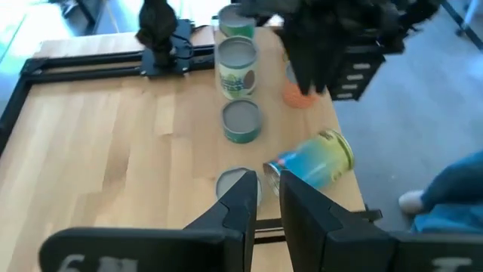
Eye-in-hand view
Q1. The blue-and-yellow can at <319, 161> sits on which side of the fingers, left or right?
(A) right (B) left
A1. (A)

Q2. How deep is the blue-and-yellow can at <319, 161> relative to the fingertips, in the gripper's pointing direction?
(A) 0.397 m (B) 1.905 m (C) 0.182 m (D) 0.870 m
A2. (C)

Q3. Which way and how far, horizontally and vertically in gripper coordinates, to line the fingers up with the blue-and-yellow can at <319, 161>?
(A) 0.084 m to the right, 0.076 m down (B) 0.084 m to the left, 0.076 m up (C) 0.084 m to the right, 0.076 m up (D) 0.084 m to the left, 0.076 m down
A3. (A)

